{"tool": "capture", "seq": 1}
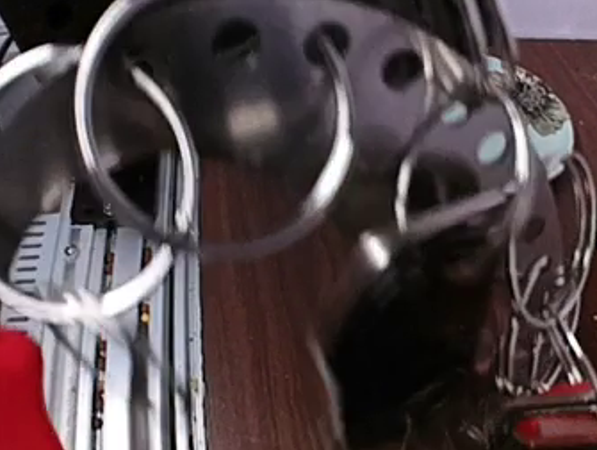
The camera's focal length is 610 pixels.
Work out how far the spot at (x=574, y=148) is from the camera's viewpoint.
roughly 52.3 centimetres
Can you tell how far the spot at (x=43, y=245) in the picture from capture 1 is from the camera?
roughly 45.0 centimetres
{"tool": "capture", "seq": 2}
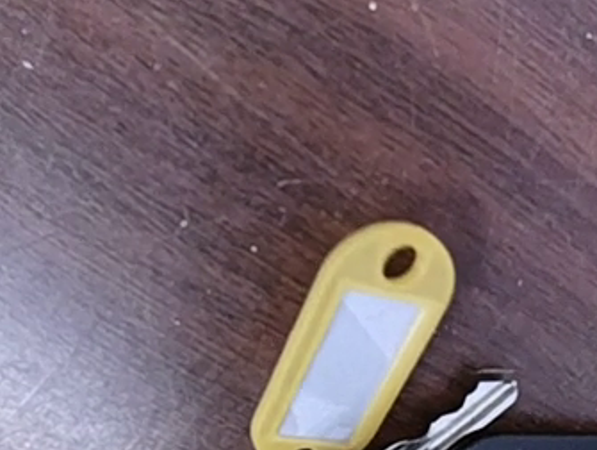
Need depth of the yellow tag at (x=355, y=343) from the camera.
roughly 9.6 centimetres
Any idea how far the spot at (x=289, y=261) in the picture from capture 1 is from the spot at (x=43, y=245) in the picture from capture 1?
roughly 19.5 centimetres
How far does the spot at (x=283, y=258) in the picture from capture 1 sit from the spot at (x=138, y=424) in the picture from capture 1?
roughly 16.2 centimetres
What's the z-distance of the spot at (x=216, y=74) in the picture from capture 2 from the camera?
roughly 9.2 centimetres
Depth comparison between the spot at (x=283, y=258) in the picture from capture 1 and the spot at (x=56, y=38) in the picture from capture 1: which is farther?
the spot at (x=283, y=258) in the picture from capture 1
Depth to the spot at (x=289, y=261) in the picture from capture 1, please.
roughly 44.8 centimetres
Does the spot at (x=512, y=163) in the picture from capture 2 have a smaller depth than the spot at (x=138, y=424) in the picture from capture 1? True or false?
true
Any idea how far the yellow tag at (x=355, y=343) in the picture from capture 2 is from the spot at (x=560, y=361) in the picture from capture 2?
roughly 4.1 centimetres
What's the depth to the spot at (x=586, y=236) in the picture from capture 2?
roughly 10.0 centimetres
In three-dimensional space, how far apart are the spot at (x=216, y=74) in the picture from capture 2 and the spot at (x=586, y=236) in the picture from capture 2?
roughly 7.0 centimetres
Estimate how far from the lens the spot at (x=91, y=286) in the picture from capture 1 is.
roughly 42.9 centimetres
